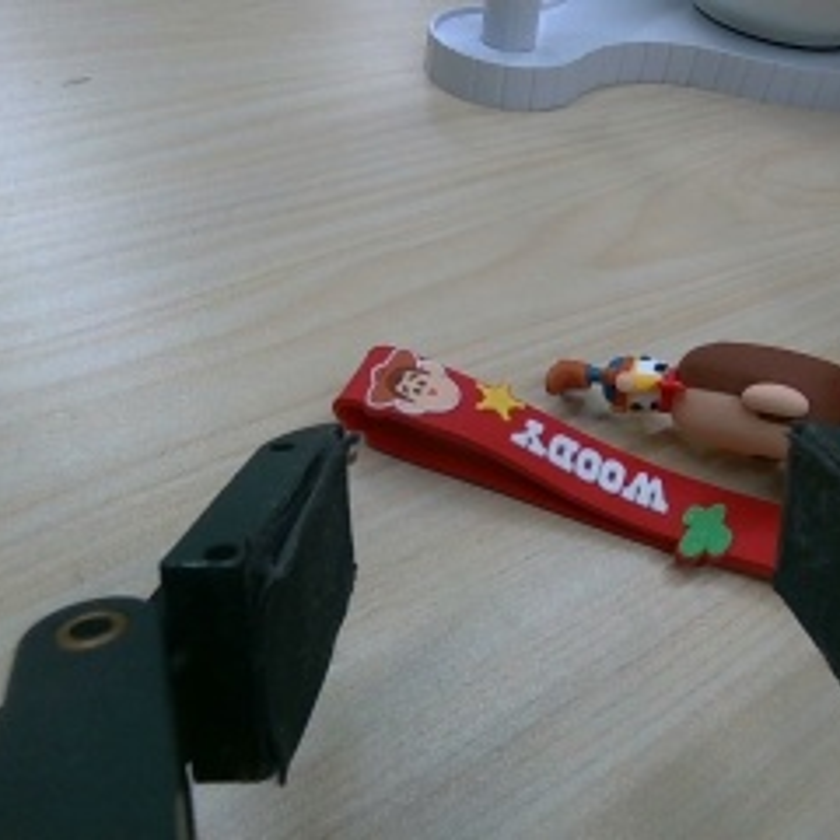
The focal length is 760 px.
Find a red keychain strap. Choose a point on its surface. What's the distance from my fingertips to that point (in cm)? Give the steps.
Where the fingertips would meet: at (572, 470), depth ≈ 11.4 cm
Red keychain strap: at (449, 421), depth ≈ 14.3 cm
Forward = object depth − fingertip depth = 14.3 − 11.4 = 2.9 cm
Right of the fingertips ≈ -2.0 cm
Down from the fingertips ≈ -0.7 cm
Distance = √(forward² + right² + down²) = √(2.9² + (-2.0)² + (-0.7)²) = 3.6 cm
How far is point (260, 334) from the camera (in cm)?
16.9
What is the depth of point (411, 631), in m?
0.127
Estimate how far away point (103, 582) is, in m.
0.125
